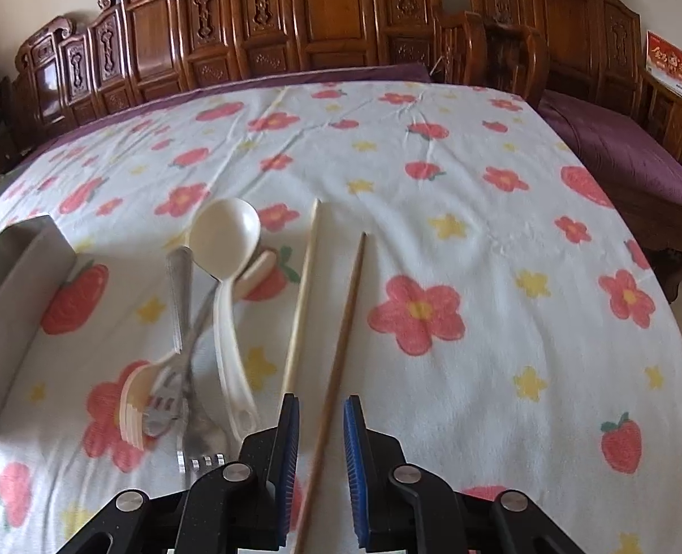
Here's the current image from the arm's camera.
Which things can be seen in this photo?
Forks, a white spoon, two chopsticks, part of a grey container, a patterned tablecloth, carved wooden seating and a black gripper are in view.

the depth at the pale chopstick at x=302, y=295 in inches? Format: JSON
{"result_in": 8.2}

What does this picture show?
A black gripper reaches over a table covered with a patterned cloth, where eating utensils are laid out, with carved wooden furniture behind.

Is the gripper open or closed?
The gripper is open, with a gap between its jaws.

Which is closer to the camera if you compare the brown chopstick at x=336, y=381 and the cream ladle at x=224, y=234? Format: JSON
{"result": "brown chopstick"}

